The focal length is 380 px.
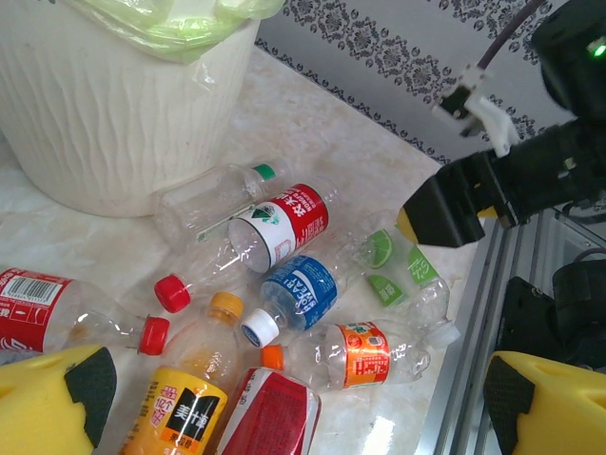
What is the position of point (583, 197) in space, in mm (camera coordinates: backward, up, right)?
(-255, 20, 191)

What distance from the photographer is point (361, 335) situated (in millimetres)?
336

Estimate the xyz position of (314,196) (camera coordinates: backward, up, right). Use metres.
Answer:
(-0.404, 0.033, 0.012)

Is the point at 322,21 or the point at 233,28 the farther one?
the point at 322,21

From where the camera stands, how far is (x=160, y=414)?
25.0 cm

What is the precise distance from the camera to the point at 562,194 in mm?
265

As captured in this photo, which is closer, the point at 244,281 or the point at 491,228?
the point at 244,281

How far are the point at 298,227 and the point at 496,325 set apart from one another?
11.25 inches

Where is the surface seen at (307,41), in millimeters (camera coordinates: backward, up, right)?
(-686, 341, 9)

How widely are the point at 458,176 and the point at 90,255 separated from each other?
0.336m

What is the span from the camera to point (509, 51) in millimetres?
542

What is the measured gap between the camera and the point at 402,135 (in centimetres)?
70.7

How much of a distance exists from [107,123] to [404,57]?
0.508 m

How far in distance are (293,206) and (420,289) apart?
160mm

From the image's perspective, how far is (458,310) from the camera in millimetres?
461

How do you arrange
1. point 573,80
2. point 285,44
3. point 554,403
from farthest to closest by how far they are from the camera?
point 285,44 → point 573,80 → point 554,403

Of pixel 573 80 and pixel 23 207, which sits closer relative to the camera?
pixel 573 80

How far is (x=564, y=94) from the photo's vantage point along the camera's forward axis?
23.3 cm

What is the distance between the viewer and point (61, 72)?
0.777 feet

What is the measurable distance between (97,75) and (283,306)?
0.233m

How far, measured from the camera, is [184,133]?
0.319 metres

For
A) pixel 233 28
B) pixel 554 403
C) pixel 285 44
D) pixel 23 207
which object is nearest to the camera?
pixel 554 403

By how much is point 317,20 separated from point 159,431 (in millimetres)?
656
